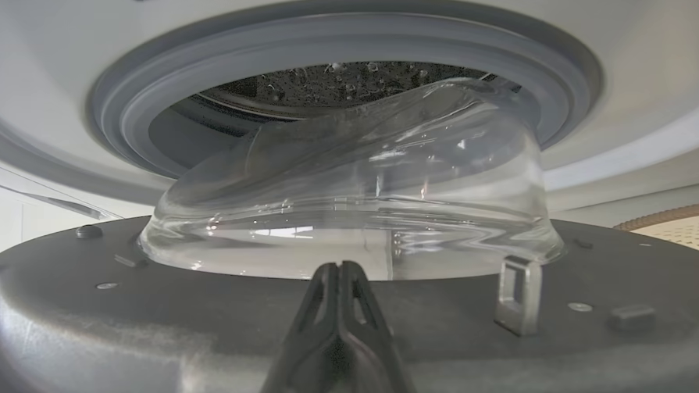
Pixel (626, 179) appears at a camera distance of 39.4 cm.
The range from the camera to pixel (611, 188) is 42.6 cm.
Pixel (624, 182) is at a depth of 40.6 cm.
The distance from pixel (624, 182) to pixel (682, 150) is 14.1 cm.
